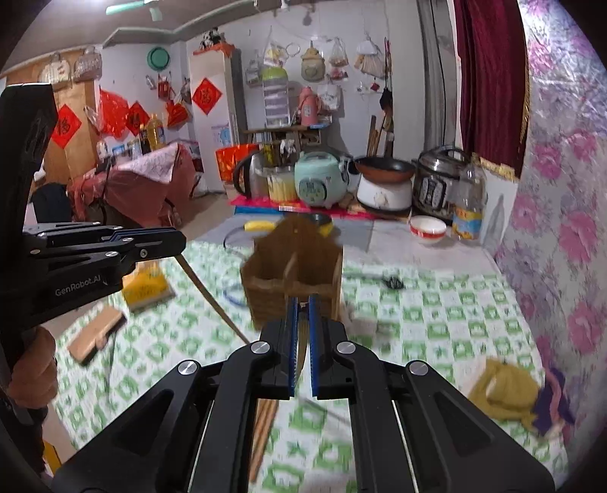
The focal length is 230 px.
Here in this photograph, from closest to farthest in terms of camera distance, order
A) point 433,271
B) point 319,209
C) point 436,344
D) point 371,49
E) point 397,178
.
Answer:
point 436,344
point 433,271
point 397,178
point 319,209
point 371,49

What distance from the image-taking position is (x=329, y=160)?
0.89 m

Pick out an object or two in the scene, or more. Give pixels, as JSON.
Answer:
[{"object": "yellow cloth", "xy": [505, 391]}]

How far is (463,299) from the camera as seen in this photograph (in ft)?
1.34

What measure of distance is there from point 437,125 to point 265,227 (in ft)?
6.60

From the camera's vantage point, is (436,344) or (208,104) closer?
(436,344)

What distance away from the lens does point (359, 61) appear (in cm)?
171.9

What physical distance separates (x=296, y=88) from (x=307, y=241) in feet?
7.68

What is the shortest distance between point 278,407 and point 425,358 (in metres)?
0.23

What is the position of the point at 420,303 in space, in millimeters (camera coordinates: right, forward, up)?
(234, 419, -123)

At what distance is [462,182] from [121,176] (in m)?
1.84

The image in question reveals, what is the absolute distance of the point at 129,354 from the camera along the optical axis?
0.31 meters

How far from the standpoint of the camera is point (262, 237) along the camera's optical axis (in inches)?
14.47

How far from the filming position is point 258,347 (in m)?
0.08

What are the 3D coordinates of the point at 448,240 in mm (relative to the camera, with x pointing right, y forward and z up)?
(475, 661, 7)

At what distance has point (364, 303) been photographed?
44.4cm

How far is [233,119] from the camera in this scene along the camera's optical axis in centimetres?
216.8

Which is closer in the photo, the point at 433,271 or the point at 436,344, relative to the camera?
the point at 436,344
